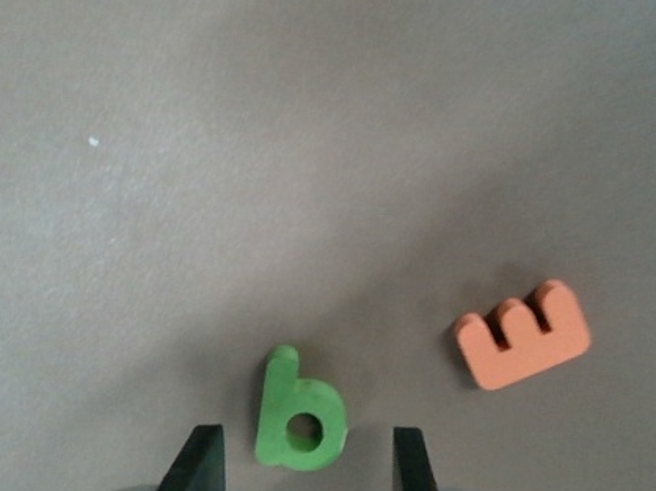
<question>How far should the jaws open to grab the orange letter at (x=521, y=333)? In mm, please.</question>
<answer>21 mm</answer>
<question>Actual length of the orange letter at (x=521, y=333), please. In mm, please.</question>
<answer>33 mm</answer>
